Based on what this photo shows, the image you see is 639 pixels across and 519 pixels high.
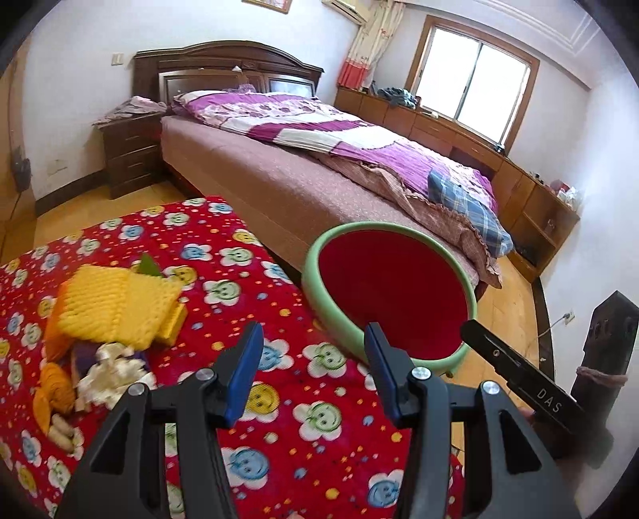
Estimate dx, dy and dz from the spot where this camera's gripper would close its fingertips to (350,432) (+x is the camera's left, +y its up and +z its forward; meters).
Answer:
(-0.028, -0.103, 0.035)

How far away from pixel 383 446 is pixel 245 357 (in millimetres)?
158

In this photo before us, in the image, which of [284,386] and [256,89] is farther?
[256,89]

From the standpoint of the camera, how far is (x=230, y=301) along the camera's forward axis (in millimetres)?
238

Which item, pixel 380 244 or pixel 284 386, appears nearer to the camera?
pixel 284 386

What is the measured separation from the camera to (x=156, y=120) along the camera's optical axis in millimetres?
1130

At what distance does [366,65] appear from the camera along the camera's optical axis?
7.940 ft

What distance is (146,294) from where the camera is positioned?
0.169m

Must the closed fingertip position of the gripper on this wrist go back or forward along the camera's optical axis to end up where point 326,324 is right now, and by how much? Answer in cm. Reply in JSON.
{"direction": "forward", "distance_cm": 9.8}

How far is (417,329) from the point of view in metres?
0.400

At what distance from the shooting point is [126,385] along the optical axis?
11.4 centimetres

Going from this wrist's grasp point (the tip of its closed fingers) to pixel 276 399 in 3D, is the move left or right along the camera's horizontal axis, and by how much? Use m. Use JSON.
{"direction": "left", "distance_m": 0.032}

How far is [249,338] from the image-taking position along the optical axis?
0.324 ft

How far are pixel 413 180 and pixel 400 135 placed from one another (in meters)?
2.295

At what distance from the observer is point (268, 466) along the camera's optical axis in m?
0.132

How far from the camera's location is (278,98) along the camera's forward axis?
1.708m

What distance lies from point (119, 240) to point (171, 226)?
0.272ft

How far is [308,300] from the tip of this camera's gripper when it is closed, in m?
0.126

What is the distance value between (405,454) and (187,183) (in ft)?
4.813

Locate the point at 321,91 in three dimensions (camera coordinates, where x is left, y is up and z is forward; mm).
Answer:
(-65, 2189, 2557)

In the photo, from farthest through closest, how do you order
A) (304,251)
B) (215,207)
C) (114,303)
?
(304,251) > (215,207) > (114,303)

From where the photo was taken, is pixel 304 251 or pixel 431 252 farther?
pixel 304 251

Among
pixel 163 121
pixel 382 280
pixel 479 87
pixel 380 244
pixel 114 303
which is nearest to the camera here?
pixel 114 303

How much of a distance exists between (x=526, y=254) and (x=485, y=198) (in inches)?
50.49

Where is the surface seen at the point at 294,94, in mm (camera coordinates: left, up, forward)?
(230, 1774, 2115)

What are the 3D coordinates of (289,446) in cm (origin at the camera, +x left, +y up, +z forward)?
(2.0, -13.9, 14.9)

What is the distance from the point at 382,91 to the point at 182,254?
10.532ft
